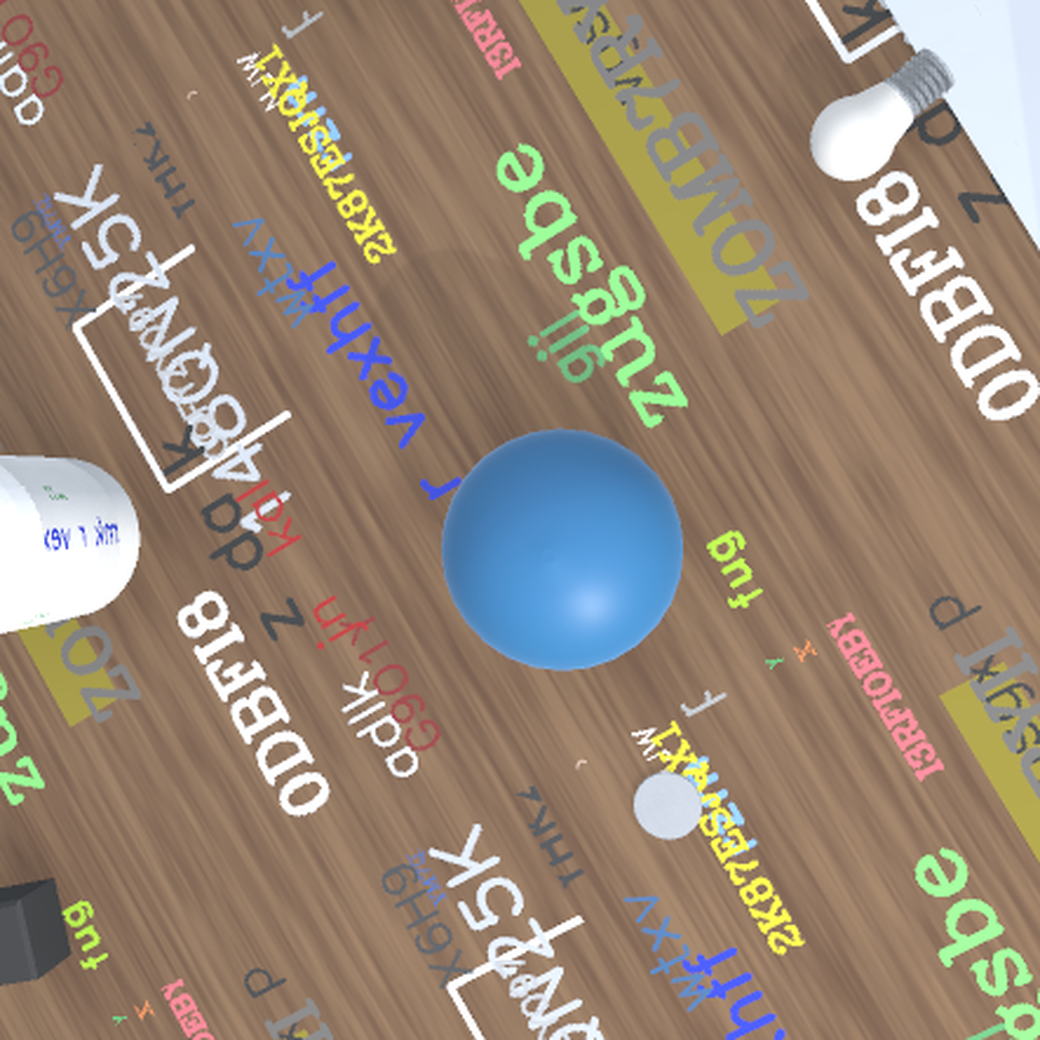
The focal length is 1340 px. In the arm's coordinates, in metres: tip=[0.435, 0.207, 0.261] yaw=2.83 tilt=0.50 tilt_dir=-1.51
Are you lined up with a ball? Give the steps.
Ball: at (562, 550)
Going straight down, the gripper lands at: (665, 590)
Error right in the image ≈ -0.026 m
Error up in the image ≈ 0.011 m
Image right, in the arm's axes = (cos(yaw), sin(yaw)) = (cos(2.83), sin(2.83)) = (-0.952, 0.307)
Image up, in the arm's axes = (-sin(yaw), cos(yaw)) = (-0.307, -0.952)
Move = error right * image right + error up * image up = -0.026 * (-0.952, 0.307) + 0.011 * (-0.307, -0.952) = (0.021, -0.018) m
New position = tip + move = (0.435, 0.207) + (0.021, -0.018) = (0.456, 0.189) m
Distance to move = sqrt(0.021^2 + (-0.018)^2) = 0.028 m
Lined up (within 0.02 m)? 0.028 >= 0.02, so no
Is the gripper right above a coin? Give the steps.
Coin: at (667, 806)
Going straight down, the gripper lands at: (665, 590)
Error right in the image ≈ 0.002 m
Error up in the image ≈ -0.068 m
Image right, in the arm's axes = (cos(yaw), sin(yaw)) = (cos(2.83), sin(2.83)) = (-0.952, 0.307)
Image up, in the arm's axes = (-sin(yaw), cos(yaw)) = (-0.307, -0.952)
Move = error right * image right + error up * image up = 0.002 * (-0.952, 0.307) + (-0.068) * (-0.307, -0.952) = (0.019, 0.065) m
New position = tip + move = (0.435, 0.207) + (0.019, 0.065) = (0.454, 0.272) m
Distance to move = sqrt(0.019^2 + 0.065^2) = 0.068 m
Lined up (within 0.02 m)? 0.068 >= 0.02, so no
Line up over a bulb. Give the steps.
Bulb: at (876, 118)
Going straight down, the gripper lands at: (665, 590)
Error right in the image ≈ 0.052 m
Error up in the image ≈ 0.128 m
Image right, in the arm's axes = (cos(yaw), sin(yaw)) = (cos(2.83), sin(2.83)) = (-0.952, 0.307)
Image up, in the arm's axes = (-sin(yaw), cos(yaw)) = (-0.307, -0.952)
Move = error right * image right + error up * image up = 0.052 * (-0.952, 0.307) + 0.128 * (-0.307, -0.952) = (-0.089, -0.106) m
New position = tip + move = (0.435, 0.207) + (-0.089, -0.106) = (0.346, 0.101) m
Distance to move = sqrt((-0.089)^2 + (-0.106)^2) = 0.138 m
Lined up to begin with (within 0.02 m)? 0.138 >= 0.02, so no
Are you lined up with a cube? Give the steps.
Cube: at (10, 935)
Going straight down, the gripper lands at: (665, 590)
Error right in the image ≈ -0.199 m
Error up in the image ≈ -0.118 m
Image right, in the arm's axes = (cos(yaw), sin(yaw)) = (cos(2.83), sin(2.83)) = (-0.952, 0.307)
Image up, in the arm's axes = (-sin(yaw), cos(yaw)) = (-0.307, -0.952)
Move = error right * image right + error up * image up = -0.199 * (-0.952, 0.307) + (-0.118) * (-0.307, -0.952) = (0.226, 0.051) m
New position = tip + move = (0.435, 0.207) + (0.226, 0.051) = (0.661, 0.258) m
Distance to move = sqrt(0.226^2 + 0.051^2) = 0.232 m
Lined up (within 0.02 m)? 0.232 >= 0.02, so no
